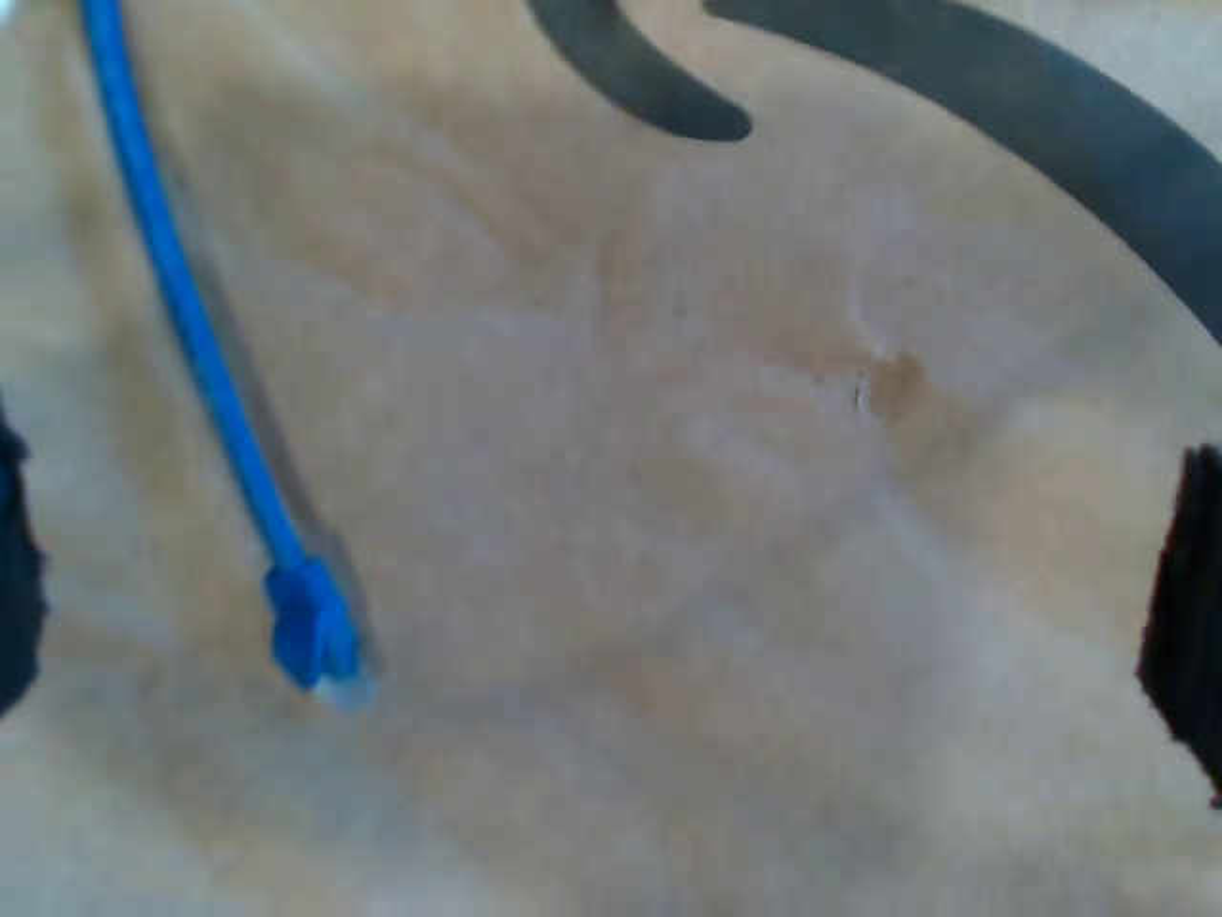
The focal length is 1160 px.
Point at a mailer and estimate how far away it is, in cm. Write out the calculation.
Location: (726, 575)
Edges: (31, 458), (1179, 458)
Apparent size = 1179 - 31 = 1148 px
Actual size ~ 24.3 cm
Distance = focal length * actual size / apparent size = 1160 * 24.3 / 1148 = 24.6 cm
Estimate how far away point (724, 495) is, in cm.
25.4
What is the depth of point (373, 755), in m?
0.27
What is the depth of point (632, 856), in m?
0.28
